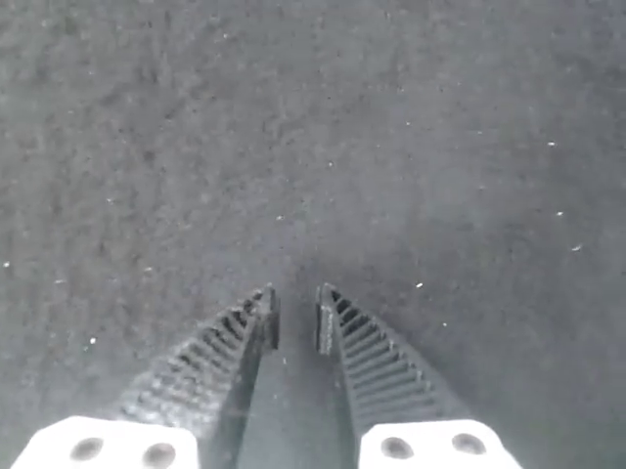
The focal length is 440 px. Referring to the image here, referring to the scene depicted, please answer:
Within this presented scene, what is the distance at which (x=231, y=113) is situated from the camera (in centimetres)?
15.6

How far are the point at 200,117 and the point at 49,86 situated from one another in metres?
0.058

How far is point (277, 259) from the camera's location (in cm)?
15.1

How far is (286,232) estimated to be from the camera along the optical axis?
0.496ft

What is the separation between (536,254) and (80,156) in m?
0.161

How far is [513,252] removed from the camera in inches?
5.72

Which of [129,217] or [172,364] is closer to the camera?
[172,364]

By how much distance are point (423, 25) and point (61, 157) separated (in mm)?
136

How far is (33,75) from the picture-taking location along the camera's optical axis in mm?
162

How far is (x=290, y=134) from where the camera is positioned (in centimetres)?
15.3

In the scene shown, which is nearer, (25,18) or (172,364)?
(172,364)

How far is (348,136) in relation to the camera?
0.152m

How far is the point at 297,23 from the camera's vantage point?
0.510ft

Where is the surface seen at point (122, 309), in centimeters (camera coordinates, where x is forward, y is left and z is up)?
(15.4, 6.9, -2.6)

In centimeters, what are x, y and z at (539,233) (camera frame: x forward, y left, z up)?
(14.5, -7.2, 0.1)

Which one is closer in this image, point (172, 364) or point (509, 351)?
point (172, 364)

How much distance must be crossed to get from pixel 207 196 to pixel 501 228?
100mm

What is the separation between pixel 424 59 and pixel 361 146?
0.037m

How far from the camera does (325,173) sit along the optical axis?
0.152 metres

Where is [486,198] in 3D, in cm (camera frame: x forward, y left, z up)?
(14.7, -5.5, 1.2)

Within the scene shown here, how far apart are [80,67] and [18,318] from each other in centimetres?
9.2
